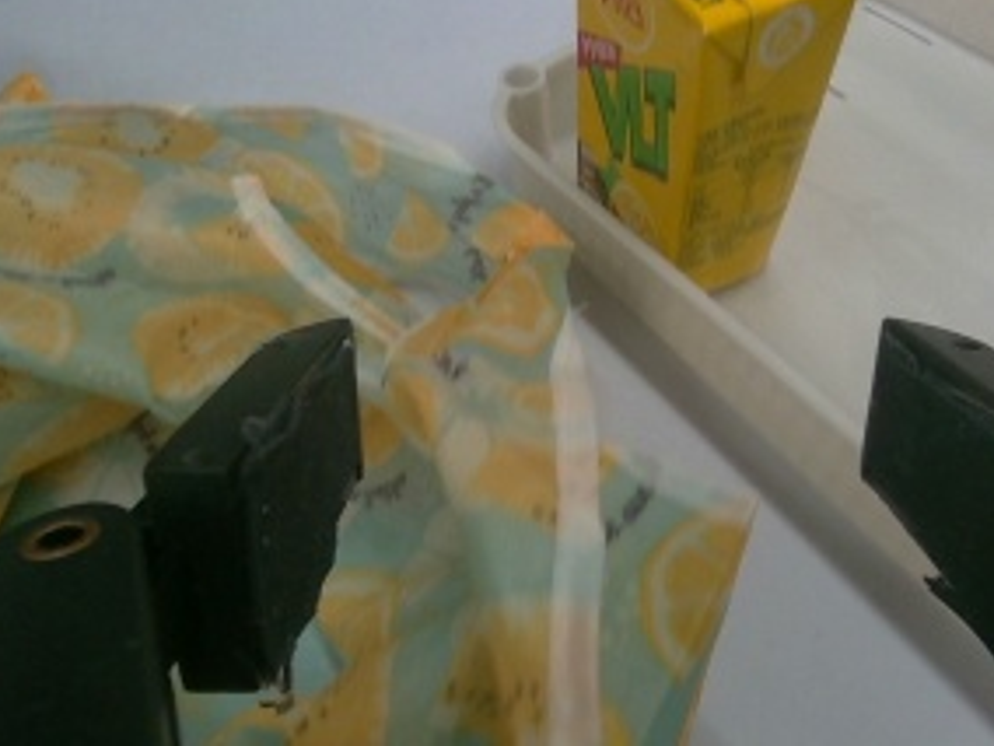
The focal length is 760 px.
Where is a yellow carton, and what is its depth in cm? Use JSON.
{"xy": [715, 1], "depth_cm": 16.1}
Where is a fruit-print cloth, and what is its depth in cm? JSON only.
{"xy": [68, 250], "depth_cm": 19.8}
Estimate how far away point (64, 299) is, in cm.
18.8
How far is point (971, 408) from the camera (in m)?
0.080
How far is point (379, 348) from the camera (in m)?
0.194
